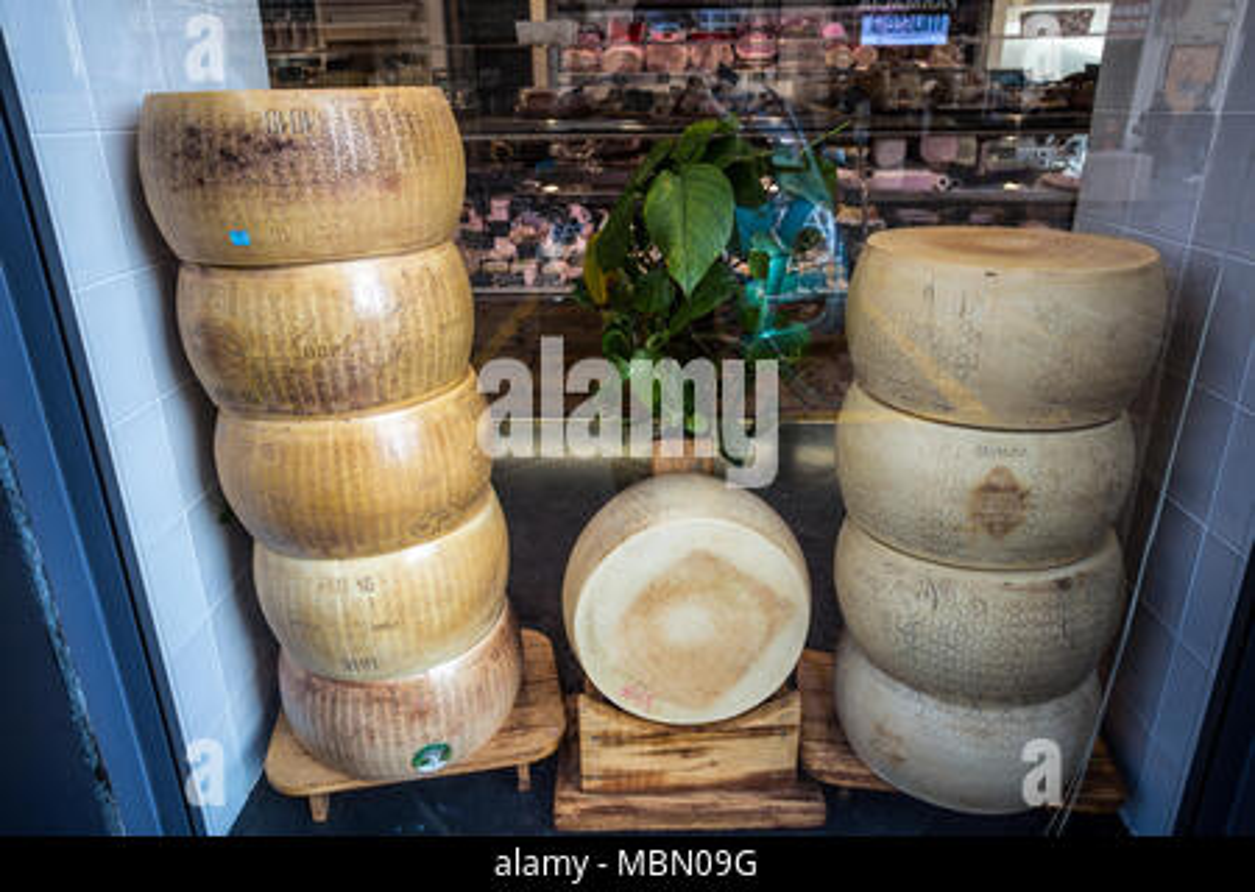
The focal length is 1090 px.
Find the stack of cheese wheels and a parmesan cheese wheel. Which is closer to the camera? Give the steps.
Stack of cheese wheels: at (347, 408), depth ≈ 161.8 cm
Parmesan cheese wheel: at (302, 174), depth ≈ 146.7 cm
Compare the depths: 146.7 < 161.8
Closer: parmesan cheese wheel
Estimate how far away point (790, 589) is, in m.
1.830
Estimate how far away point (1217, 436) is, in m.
1.660
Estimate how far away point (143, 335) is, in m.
1.662
